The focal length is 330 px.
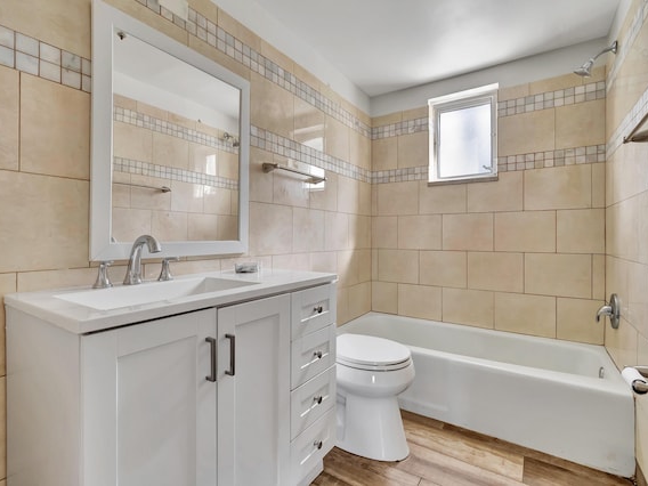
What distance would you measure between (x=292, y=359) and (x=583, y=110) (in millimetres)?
2466

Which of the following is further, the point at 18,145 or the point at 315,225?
the point at 315,225

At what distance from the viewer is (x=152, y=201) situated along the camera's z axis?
1355 mm

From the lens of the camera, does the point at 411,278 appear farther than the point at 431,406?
Yes

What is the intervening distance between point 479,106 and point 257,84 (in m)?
1.82

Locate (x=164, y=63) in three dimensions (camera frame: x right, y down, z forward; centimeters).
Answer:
(-67, -76, 139)

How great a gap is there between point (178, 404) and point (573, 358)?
2444 millimetres

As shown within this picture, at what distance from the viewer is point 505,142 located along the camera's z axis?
2.51 metres

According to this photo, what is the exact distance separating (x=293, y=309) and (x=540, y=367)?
201 cm

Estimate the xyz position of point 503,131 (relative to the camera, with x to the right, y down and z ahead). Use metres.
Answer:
(1.34, -0.83, 2.52)

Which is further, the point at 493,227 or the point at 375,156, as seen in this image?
the point at 375,156

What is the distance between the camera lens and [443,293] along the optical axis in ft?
8.99

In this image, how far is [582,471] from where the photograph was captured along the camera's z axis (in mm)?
1654

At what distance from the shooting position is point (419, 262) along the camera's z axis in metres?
2.85

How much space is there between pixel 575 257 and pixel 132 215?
104 inches

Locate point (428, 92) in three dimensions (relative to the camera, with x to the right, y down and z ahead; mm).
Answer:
(866, -1248, 2792)

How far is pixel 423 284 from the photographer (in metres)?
2.82

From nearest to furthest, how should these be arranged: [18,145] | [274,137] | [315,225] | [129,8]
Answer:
1. [18,145]
2. [129,8]
3. [274,137]
4. [315,225]

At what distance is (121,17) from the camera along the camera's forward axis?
48.0 inches

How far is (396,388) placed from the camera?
67.7 inches

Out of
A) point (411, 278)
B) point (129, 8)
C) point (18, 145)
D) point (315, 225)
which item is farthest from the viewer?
point (411, 278)

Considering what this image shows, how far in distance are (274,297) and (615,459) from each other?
1835 millimetres

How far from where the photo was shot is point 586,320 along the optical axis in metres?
2.26
